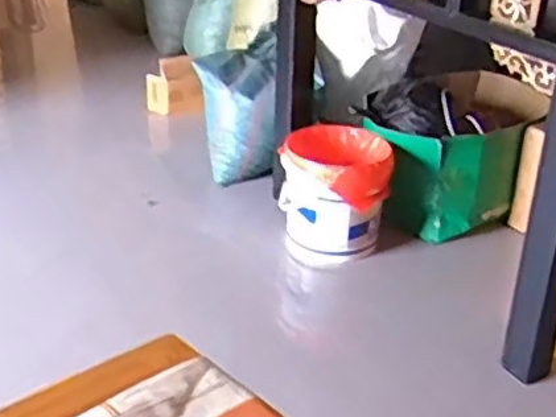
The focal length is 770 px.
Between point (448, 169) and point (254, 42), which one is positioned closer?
point (448, 169)

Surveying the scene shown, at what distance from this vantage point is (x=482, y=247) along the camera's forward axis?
1.961 m

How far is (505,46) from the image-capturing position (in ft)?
4.465

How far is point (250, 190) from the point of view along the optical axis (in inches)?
85.49

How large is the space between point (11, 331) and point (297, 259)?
0.702m

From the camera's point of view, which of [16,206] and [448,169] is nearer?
[448,169]

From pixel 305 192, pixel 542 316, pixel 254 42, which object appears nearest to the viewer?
pixel 542 316

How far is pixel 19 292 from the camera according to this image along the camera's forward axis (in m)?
2.004

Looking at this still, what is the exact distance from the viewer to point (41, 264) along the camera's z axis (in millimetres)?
2134

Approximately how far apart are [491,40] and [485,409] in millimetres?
784

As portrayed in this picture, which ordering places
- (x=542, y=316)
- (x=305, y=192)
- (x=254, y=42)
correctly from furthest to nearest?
(x=254, y=42)
(x=305, y=192)
(x=542, y=316)

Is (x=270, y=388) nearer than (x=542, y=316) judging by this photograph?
No

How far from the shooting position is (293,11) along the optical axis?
6.128 ft

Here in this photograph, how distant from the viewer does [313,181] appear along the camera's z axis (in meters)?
1.819

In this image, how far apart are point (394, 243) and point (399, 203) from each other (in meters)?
0.132

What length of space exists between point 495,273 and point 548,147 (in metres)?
0.601

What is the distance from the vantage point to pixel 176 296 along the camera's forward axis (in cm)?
200.5

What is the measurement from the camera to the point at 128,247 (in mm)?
2038

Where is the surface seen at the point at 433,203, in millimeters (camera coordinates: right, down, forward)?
(405, -13, 1968)

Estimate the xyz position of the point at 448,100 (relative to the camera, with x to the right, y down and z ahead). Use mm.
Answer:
(448, -282, 1981)

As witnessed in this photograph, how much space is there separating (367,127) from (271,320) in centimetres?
55.5

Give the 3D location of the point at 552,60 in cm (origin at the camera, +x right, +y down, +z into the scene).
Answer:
(46.8, -25.3, 127.3)

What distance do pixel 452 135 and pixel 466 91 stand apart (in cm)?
28.2
